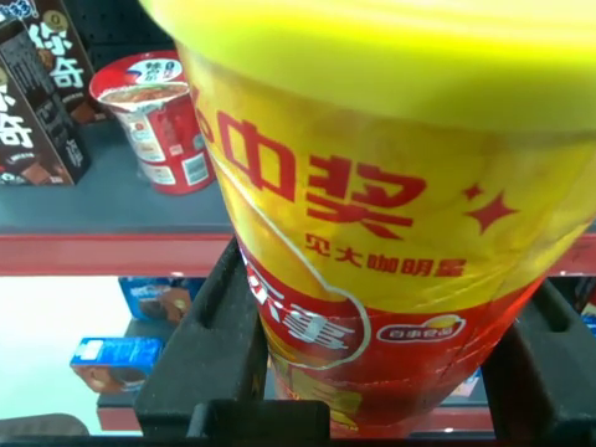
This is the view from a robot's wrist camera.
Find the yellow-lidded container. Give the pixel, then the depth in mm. <359, 224>, 50 mm
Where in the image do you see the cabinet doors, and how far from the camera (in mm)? I don't see any cabinet doors in this image.
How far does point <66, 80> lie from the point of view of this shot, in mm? 463 mm
